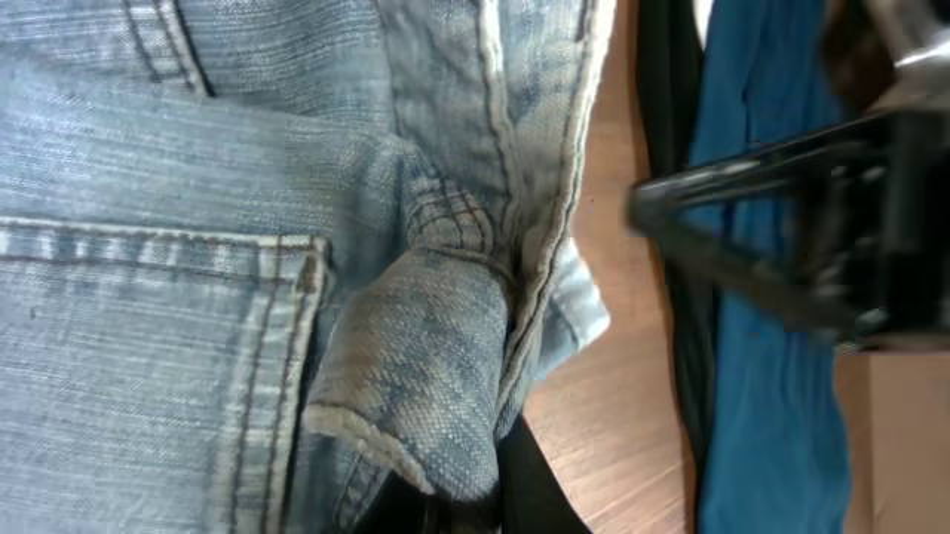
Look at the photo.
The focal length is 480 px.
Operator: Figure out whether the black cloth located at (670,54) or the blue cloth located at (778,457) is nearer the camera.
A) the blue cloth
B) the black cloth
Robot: B)
